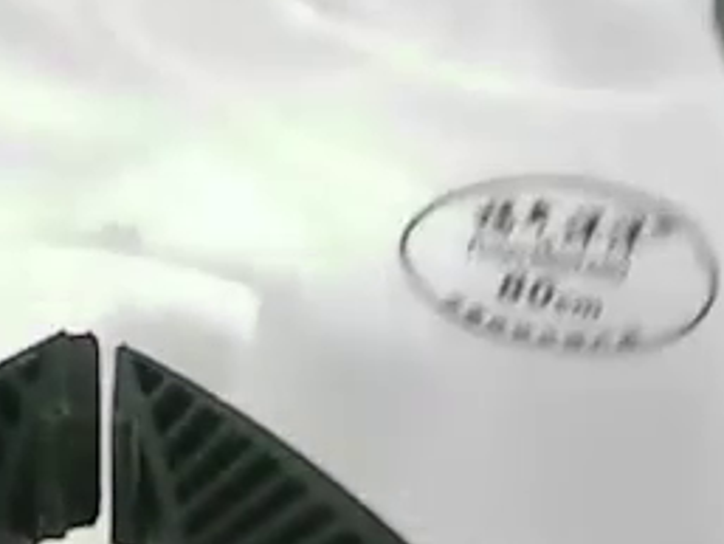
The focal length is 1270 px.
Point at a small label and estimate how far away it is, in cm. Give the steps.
Location: (542, 263)
Endpoints: (404, 266), (716, 266)
Span in pixels = 716 - 404 = 312 px
True span ~ 3.5 cm
Distance = focal length * true span / span in pixels = 1270 * 3.5 / 312 = 14.2 cm
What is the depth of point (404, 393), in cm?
15.1
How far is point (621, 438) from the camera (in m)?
0.153
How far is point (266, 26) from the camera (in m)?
0.137
